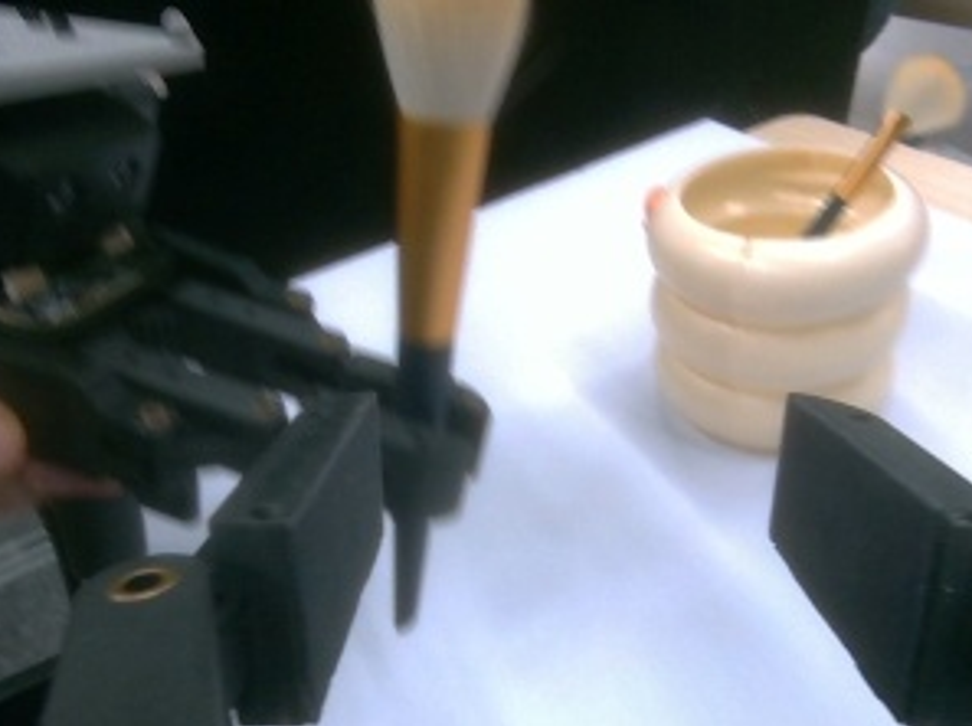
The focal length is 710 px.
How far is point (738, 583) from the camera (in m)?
0.260
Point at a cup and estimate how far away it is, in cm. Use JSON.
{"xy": [780, 302], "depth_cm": 24.8}
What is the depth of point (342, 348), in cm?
18.9
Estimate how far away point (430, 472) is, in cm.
15.9
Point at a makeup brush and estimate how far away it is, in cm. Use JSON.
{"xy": [924, 93], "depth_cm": 25.7}
